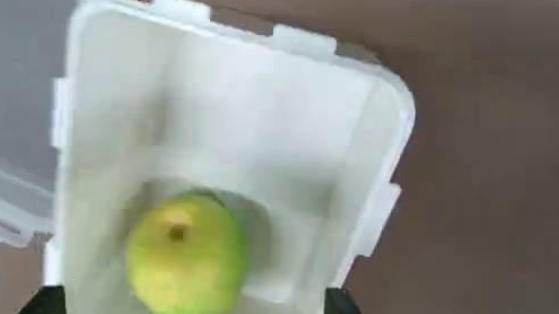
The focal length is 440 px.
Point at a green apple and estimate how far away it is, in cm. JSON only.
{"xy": [188, 247], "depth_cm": 26.9}
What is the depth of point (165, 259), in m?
0.269
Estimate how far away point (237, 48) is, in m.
0.280
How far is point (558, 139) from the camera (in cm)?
24.9
